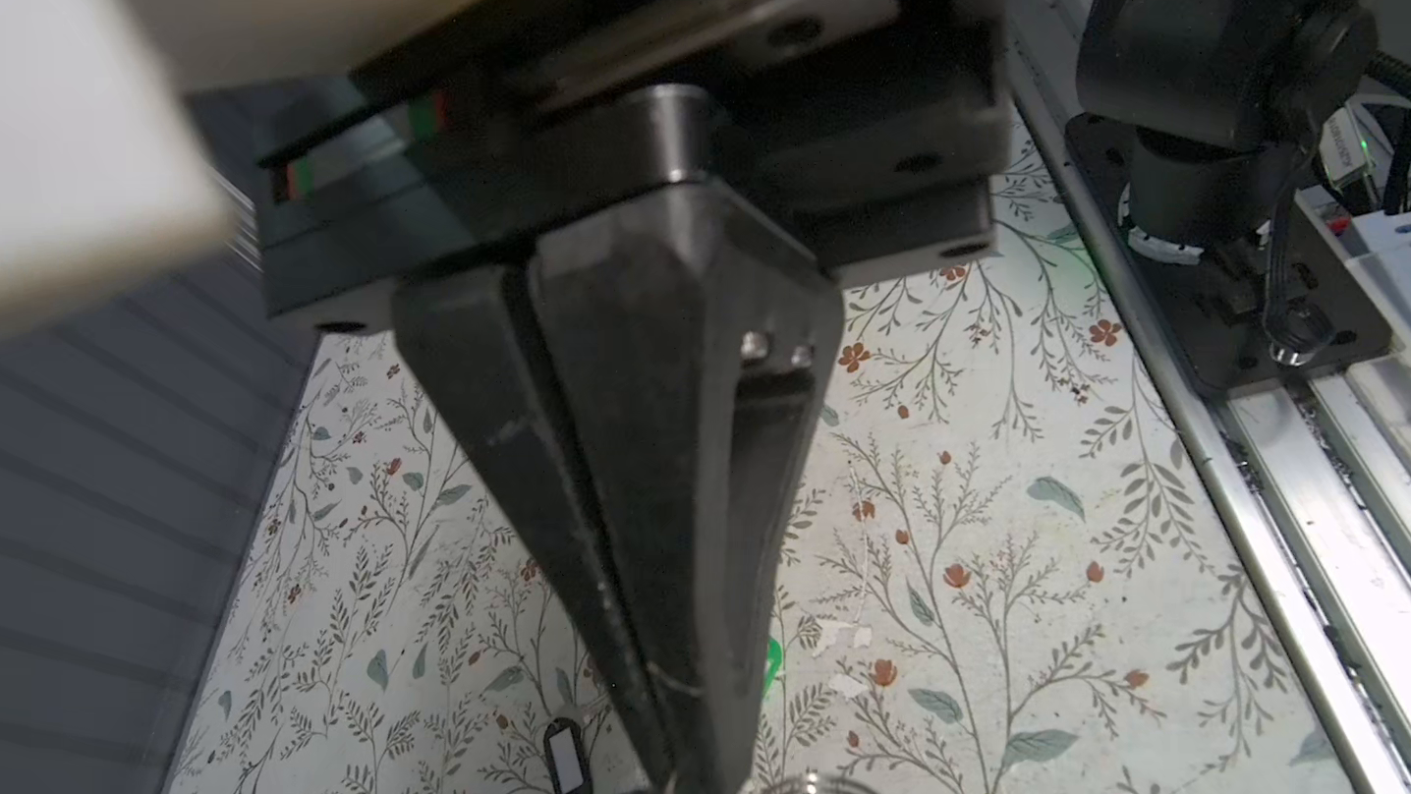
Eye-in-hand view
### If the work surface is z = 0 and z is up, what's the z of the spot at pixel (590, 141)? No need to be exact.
approx. 0.30 m

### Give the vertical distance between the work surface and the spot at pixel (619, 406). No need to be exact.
approx. 0.28 m

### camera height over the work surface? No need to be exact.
approx. 0.34 m

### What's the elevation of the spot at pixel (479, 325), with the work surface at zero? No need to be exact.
approx. 0.29 m

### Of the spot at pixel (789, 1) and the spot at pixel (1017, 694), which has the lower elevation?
the spot at pixel (1017, 694)

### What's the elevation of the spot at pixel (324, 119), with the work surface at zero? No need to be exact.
approx. 0.31 m

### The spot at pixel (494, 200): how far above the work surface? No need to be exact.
approx. 0.30 m

